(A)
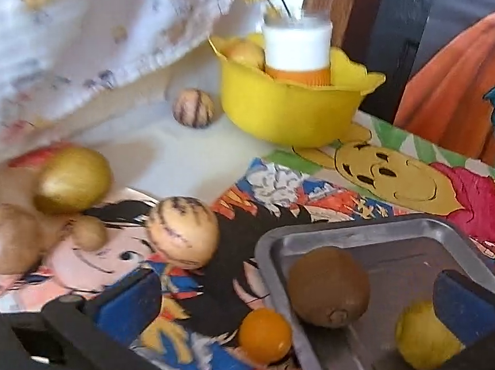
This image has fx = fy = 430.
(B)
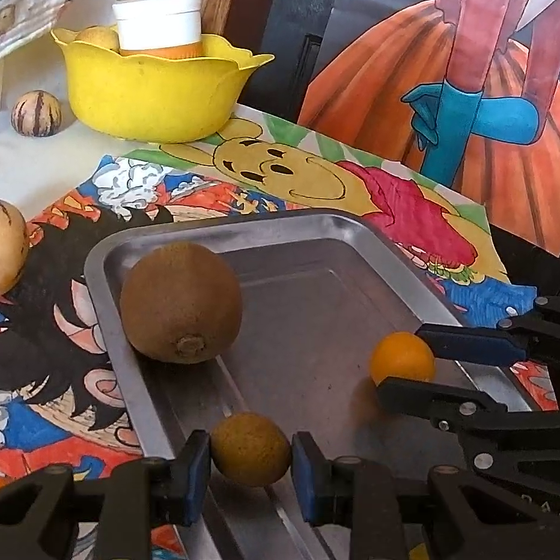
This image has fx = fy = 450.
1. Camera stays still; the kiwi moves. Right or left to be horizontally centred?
right
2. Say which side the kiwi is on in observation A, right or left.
right
